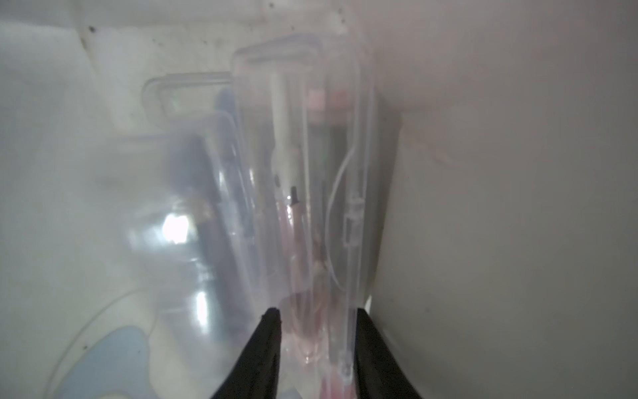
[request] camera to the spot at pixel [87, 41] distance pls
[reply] About 7.4 cm from the camera.
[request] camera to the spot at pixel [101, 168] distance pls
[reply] About 8.4 cm from the camera.
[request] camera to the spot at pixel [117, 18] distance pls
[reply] About 7.2 cm from the camera.
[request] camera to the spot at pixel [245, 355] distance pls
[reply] About 6.8 cm from the camera.
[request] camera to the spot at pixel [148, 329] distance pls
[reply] About 11.4 cm from the camera.
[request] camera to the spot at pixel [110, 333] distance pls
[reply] About 10.5 cm from the camera.
